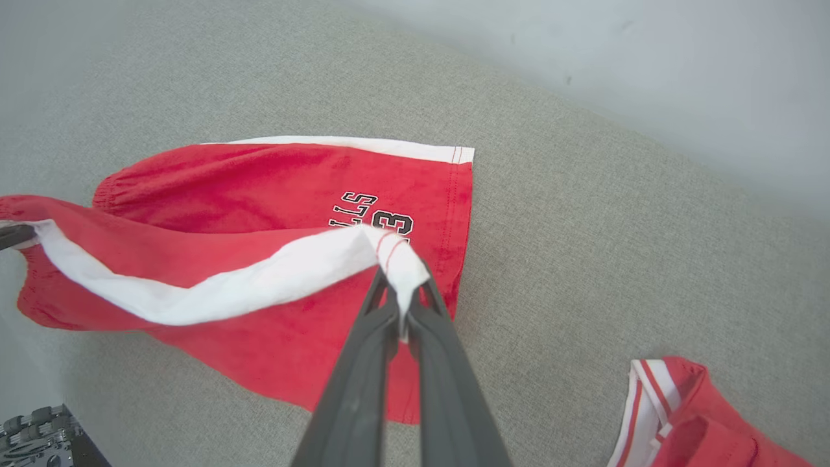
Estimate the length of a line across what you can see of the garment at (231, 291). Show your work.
Physical size ~ 18.0 cm
Endpoints: (228, 376), (238, 141)
Apparent size = sqrt((238 - 228)**2 + (376 - 141)**2) = 235 px
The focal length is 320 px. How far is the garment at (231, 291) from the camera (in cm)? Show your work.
Depth = focal length * physical size / apparent size = 320 * 18.0 / 235 = 24.5 cm
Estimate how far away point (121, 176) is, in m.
0.24
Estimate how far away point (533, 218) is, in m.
0.24
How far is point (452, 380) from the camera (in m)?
0.06
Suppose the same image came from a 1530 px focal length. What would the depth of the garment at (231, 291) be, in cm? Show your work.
Depth = focal length * physical size / apparent size = 1530 * 18.0 / 235 = 117.2 cm
